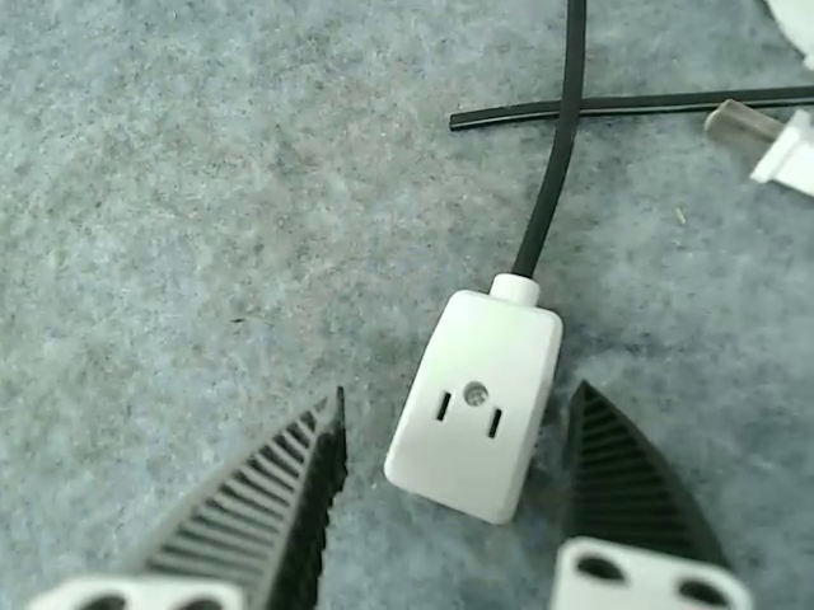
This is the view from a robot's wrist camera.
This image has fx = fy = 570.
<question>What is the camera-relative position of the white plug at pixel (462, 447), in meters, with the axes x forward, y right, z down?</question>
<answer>(0.124, 0.012, 0.031)</answer>
